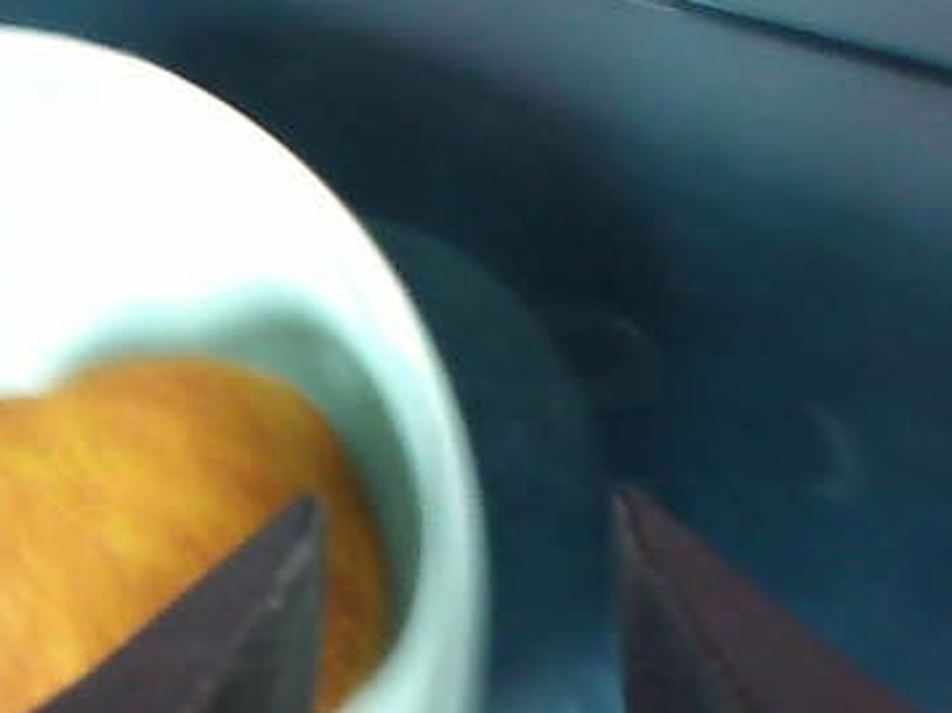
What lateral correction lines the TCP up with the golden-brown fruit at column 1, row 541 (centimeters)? left by 5.1 cm
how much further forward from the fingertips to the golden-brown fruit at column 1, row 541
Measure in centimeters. around 0.6 cm
